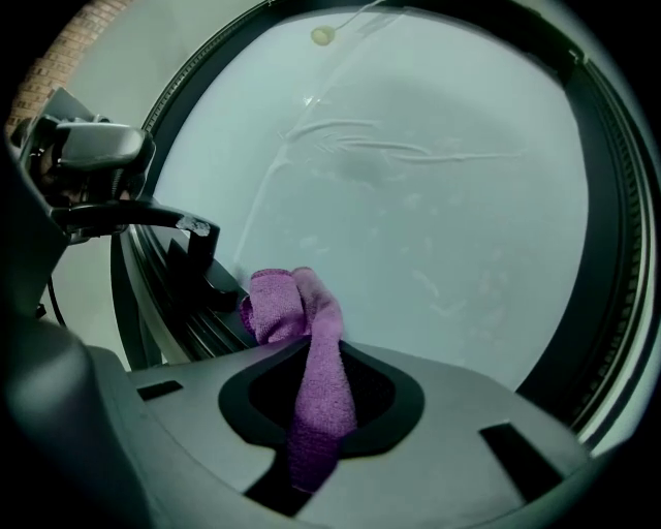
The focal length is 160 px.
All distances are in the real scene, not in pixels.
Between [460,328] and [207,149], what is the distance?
39.9 centimetres

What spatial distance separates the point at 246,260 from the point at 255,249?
0.064 feet

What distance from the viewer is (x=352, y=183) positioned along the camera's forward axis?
0.13 meters

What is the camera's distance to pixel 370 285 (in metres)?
0.13

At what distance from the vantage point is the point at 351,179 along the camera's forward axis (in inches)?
5.04

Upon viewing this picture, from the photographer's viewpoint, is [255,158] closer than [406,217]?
No

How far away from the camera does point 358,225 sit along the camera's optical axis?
0.428 ft

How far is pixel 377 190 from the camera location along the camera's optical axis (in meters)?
0.12

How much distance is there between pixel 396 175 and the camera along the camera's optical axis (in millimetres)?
118

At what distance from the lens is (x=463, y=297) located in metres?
0.11

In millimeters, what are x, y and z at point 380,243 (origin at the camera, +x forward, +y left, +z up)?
(127, -41, 17)

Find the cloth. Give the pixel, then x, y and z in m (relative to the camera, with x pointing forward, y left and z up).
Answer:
(325, 381), at (0.083, 0.003, -0.073)

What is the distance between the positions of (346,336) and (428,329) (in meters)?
0.08

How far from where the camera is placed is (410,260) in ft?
0.40

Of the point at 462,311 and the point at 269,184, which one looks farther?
the point at 269,184

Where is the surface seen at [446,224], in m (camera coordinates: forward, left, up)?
(0.111, -0.096, 0.032)

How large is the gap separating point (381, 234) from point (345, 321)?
0.09 m
